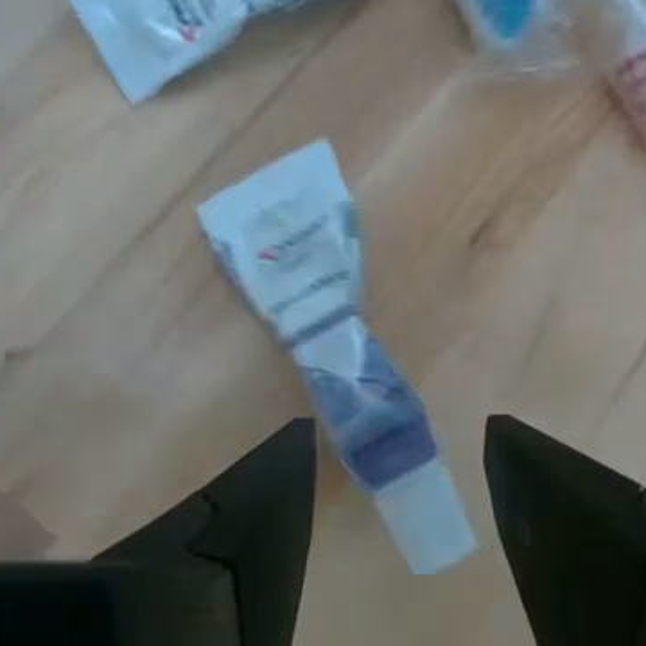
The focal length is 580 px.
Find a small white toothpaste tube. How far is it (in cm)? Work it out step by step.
Pixel: (280, 221)
Edge pixels: (259, 171), (455, 563)
Size in the image = √((455 − 259)² + (563 − 171)²) = 438 px
True size ≈ 10.1 cm
Distance = focal length × true size / size in the image = 580 × 10.1 / 438 = 13.4 cm
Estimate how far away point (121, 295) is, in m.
0.143
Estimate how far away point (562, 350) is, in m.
0.157
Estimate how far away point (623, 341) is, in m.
0.160
